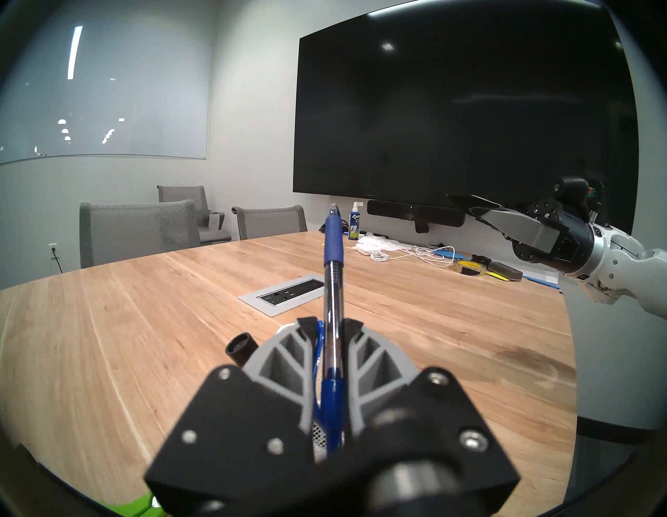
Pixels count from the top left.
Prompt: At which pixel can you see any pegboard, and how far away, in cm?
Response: I can't spot any pegboard.

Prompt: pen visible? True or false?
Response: true

